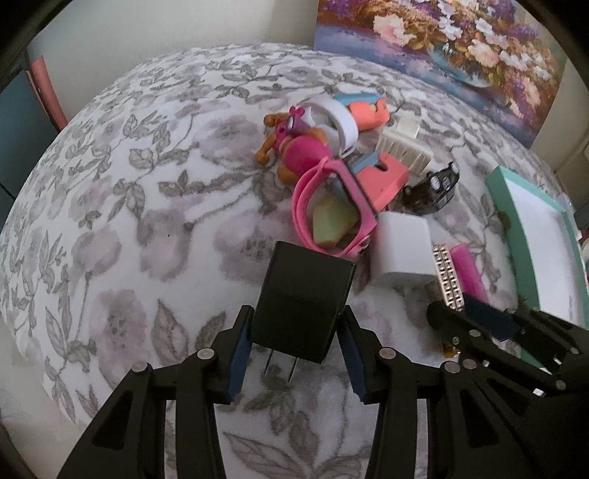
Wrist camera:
Measured from the camera, the pink doll near (x=298, y=151) is 14.4cm away.
Seen from the camera, the black plug charger near (x=302, y=299) lies at a depth of 10.0cm.
In this image, the point at (x=345, y=158) is behind the point at (x=325, y=198) by roughly 3.4cm.
Along the camera's viewing axis, the point at (x=475, y=174) is 19.7cm out.
